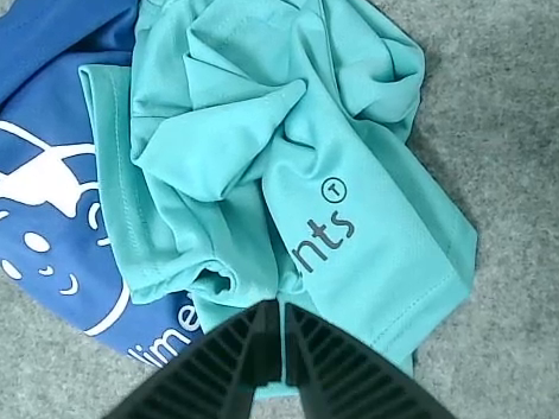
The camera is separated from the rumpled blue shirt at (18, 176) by 0.23 m.
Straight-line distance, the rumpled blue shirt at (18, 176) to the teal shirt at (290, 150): 0.11 m.
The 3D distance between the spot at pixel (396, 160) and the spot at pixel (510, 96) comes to 0.07 m.
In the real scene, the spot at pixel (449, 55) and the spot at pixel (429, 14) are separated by 0.02 m, point to point.
